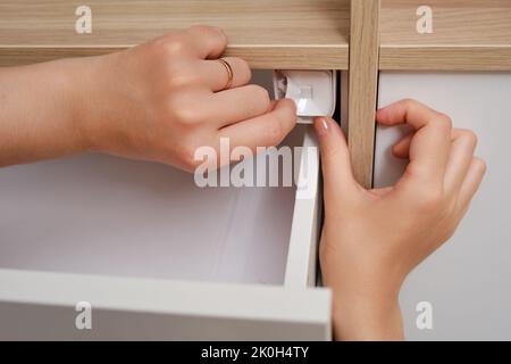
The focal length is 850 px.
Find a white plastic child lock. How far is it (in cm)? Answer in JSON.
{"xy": [308, 92], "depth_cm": 54.1}
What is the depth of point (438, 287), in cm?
60.0
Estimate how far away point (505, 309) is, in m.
0.600
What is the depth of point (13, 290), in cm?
39.5
